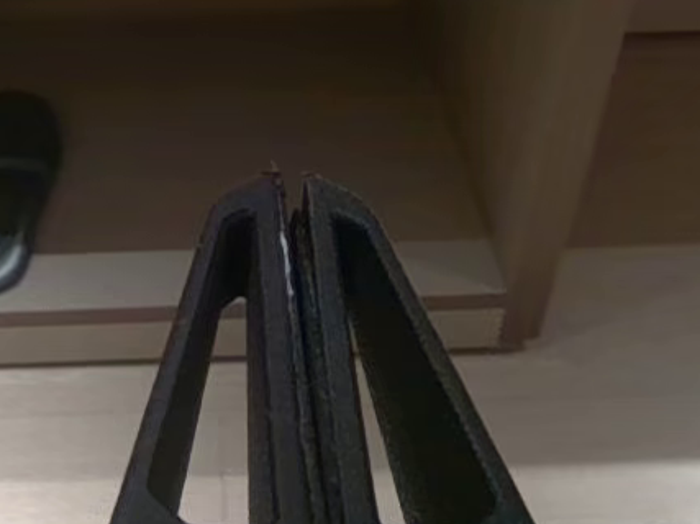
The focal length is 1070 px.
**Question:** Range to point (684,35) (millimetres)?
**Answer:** 1377 millimetres.

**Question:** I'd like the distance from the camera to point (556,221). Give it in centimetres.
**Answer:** 91.6 centimetres.

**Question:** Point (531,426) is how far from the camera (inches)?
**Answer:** 37.5 inches.

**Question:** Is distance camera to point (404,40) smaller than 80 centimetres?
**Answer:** No.

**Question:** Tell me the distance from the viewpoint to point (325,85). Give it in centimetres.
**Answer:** 117.7 centimetres.

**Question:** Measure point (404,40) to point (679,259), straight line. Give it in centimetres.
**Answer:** 38.9 centimetres.

